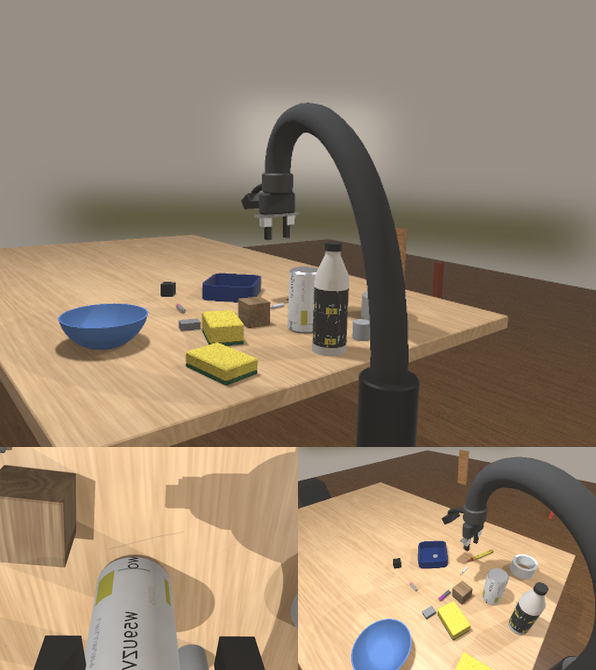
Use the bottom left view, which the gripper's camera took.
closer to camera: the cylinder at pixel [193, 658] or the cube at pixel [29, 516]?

the cube

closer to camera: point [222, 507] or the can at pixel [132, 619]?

the can at pixel [132, 619]

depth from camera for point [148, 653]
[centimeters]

approximately 20 centimeters

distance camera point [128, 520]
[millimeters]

approximately 264 millimeters

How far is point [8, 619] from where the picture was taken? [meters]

approximately 0.33 meters

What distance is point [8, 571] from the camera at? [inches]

approximately 11 inches

